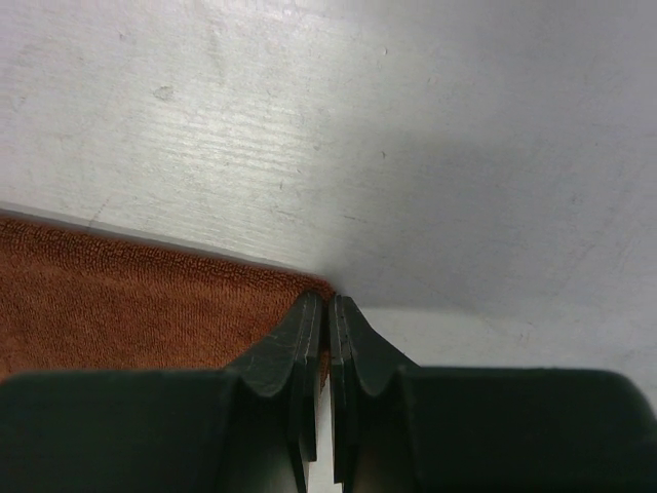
[INFO] farther from viewpoint the towel at pixel (x=123, y=298) vs the surface at (x=99, y=86): The towel at pixel (x=123, y=298).
[INFO] farther from viewpoint the surface at (x=279, y=340) vs the surface at (x=522, y=226): The surface at (x=522, y=226).
[INFO] farther from viewpoint the surface at (x=252, y=418) vs the surface at (x=622, y=295): The surface at (x=622, y=295).
[INFO] spatial distance the towel at pixel (x=123, y=298) to the surface at (x=99, y=86): 3.1 in.
[INFO] the surface at (x=429, y=315) range from camera: 6.0 in.
[INFO] estimated 3D distance, the surface at (x=429, y=315) to the surface at (x=522, y=226): 1.9 in.
[INFO] the surface at (x=592, y=343) observed depth: 6.0 in.
